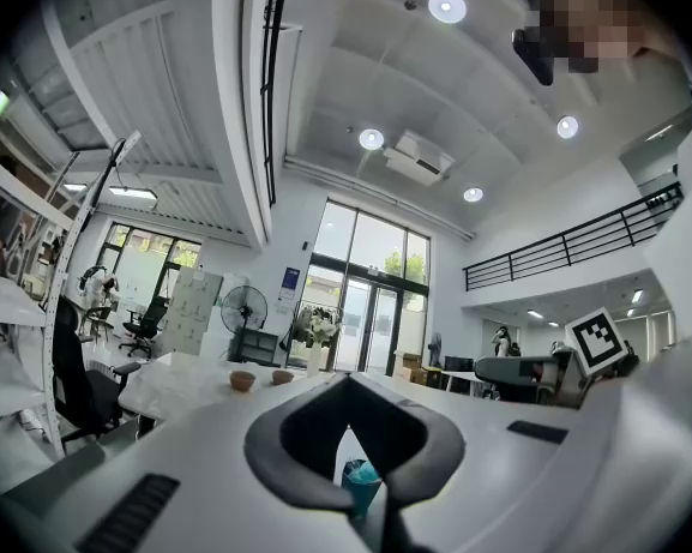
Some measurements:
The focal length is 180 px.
[INFO] the surface at <269, 257> distance from viewpoint (centimetres): 373
[INFO] Euclidean the surface at <269, 257>–the surface at <362, 329> (centimetres): 273
[INFO] the surface at <451, 229> z-depth (centimetres): 533
[INFO] line length the surface at <334, 187> to the surface at <244, 260> (centimetres): 303
[INFO] depth of the surface at <244, 260> (centimetres): 354
